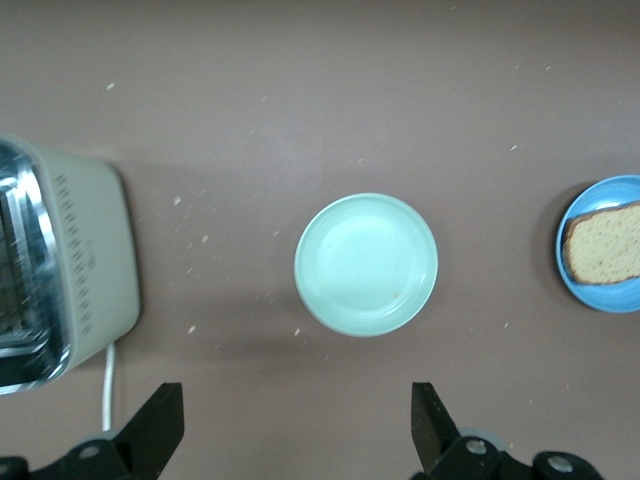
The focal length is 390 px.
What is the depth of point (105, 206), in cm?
46.9
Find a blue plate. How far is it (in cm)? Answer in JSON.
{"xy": [616, 190], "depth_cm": 55.8}
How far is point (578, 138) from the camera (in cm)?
55.6
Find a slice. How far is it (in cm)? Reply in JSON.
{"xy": [601, 250], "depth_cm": 55.1}
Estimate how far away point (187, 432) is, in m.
0.566
